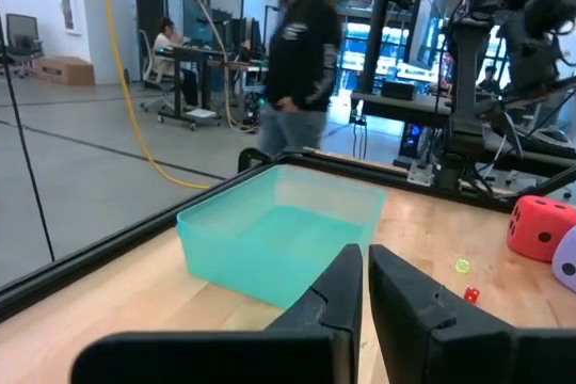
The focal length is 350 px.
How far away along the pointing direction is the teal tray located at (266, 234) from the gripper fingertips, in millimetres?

~342 mm

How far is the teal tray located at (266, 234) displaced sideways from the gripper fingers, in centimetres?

10.3 cm left

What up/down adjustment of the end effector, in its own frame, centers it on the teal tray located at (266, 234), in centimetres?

16.1 cm down

